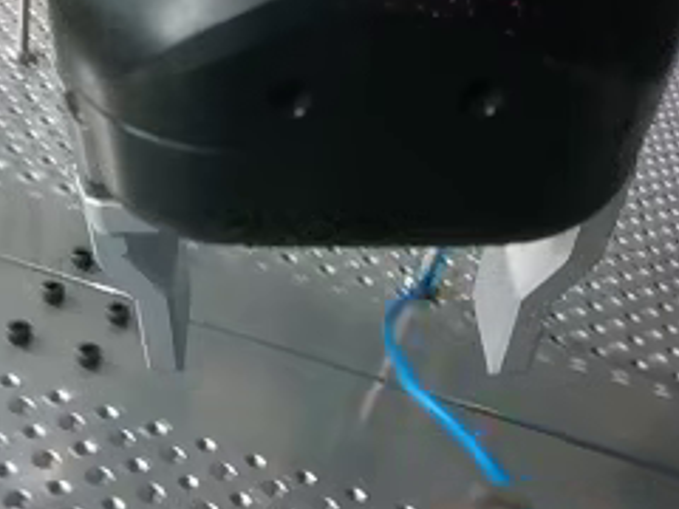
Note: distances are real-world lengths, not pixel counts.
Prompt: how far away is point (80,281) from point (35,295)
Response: about 22 millimetres

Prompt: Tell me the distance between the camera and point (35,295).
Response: about 364 millimetres

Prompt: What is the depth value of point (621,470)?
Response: about 367 millimetres

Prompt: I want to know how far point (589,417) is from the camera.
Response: about 391 millimetres

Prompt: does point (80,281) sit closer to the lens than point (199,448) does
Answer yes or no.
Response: no

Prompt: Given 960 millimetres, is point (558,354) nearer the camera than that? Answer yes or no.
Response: yes

